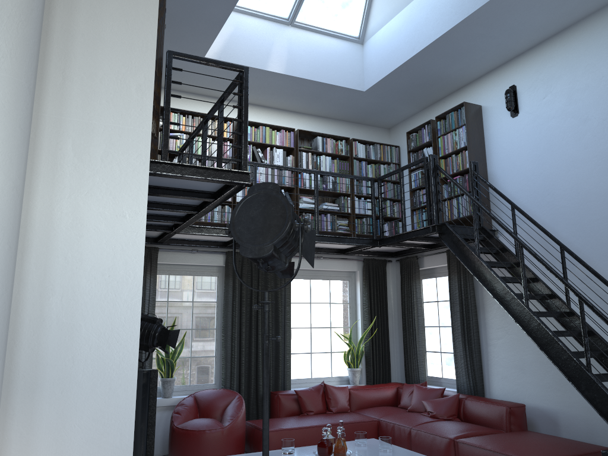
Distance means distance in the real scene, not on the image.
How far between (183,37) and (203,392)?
4056 mm

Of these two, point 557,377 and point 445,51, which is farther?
point 445,51

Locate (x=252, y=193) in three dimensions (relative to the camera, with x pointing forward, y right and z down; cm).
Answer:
(249, -25, -6)

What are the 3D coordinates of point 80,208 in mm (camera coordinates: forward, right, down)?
(1898, -806, 4)

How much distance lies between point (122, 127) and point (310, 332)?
578 cm

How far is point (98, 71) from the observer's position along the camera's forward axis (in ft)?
6.65

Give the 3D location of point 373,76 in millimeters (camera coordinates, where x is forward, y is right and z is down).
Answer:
(6979, 925, -1732)

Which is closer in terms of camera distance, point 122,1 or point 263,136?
point 122,1

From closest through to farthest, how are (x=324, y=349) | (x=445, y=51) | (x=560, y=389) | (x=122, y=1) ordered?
1. (x=122, y=1)
2. (x=560, y=389)
3. (x=445, y=51)
4. (x=324, y=349)

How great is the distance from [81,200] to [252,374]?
5.17 meters

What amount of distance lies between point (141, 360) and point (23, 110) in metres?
4.37

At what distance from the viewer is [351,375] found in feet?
24.1

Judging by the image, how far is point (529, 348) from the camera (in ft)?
18.8

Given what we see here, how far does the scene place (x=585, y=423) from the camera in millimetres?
5084

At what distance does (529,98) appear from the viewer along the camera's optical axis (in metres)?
6.03

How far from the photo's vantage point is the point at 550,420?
543cm

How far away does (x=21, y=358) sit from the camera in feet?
5.66

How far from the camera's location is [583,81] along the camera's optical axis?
17.8 feet

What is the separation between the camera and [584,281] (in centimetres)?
522

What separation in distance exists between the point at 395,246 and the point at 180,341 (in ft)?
9.76

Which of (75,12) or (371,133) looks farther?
(371,133)

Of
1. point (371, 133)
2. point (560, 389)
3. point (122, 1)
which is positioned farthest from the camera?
point (371, 133)

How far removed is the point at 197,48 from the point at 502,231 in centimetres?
415
